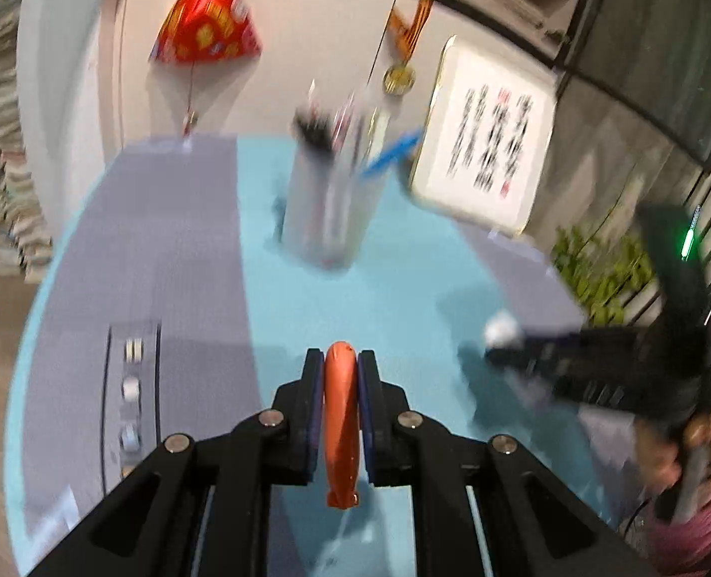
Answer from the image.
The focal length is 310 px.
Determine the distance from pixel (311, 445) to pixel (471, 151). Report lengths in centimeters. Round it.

40

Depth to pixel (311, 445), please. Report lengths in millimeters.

69

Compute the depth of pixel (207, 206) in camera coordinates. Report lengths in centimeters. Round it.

27

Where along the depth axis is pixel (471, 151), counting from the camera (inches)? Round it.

14

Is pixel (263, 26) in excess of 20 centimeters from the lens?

yep

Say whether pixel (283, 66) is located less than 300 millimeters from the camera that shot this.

nope

